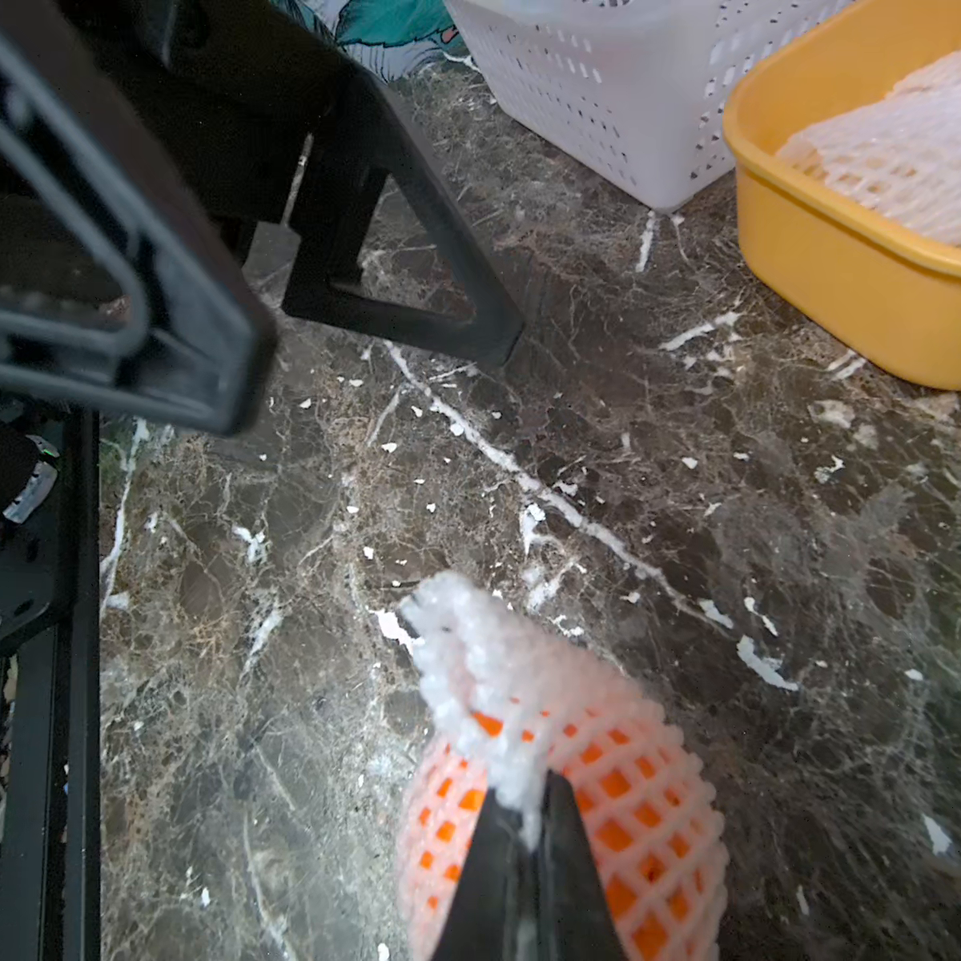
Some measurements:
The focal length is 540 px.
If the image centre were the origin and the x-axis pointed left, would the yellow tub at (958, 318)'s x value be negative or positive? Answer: negative
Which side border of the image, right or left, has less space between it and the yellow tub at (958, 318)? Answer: right
